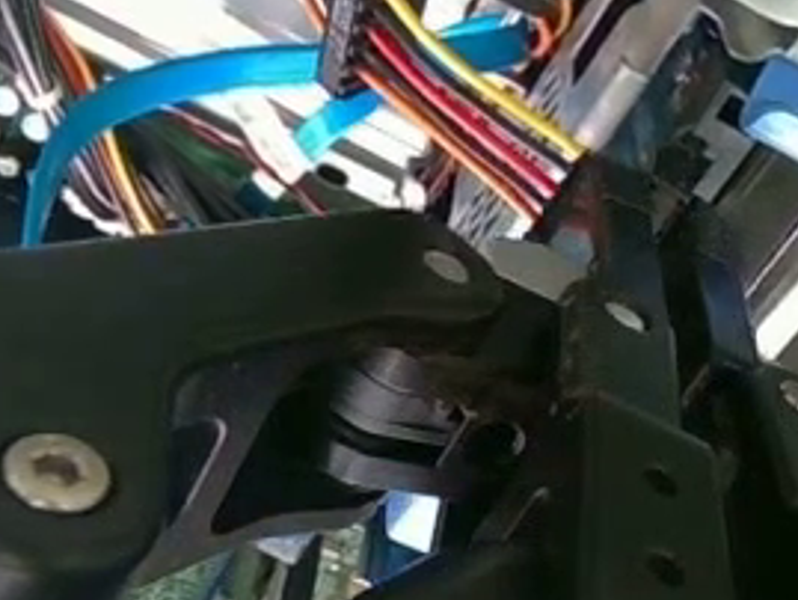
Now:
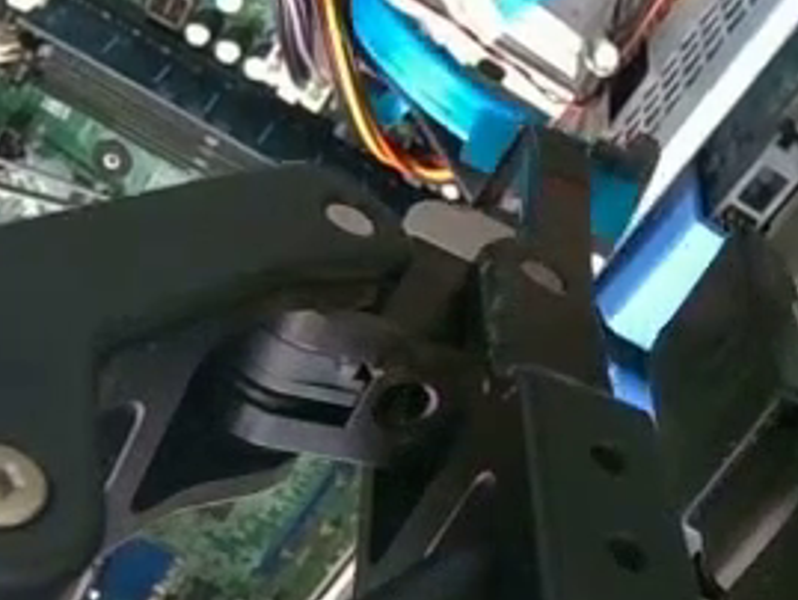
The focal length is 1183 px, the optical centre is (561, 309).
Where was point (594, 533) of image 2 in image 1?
on the gripper
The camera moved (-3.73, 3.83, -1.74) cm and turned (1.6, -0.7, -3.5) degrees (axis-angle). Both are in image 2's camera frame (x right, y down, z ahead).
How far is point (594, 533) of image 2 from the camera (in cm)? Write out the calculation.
In image 1: it moves with the camera, so can't triangulate
Depth by eye ~ 8.1 cm
